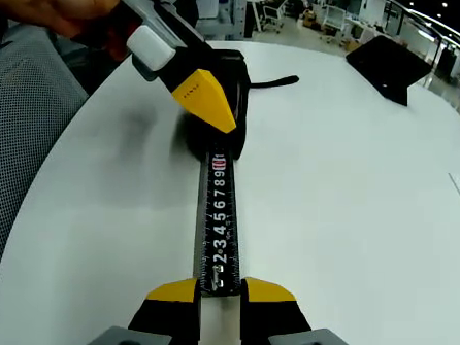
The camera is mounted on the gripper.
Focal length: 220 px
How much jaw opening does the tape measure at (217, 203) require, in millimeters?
around 24 millimeters
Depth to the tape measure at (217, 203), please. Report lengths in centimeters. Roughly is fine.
around 15 centimeters
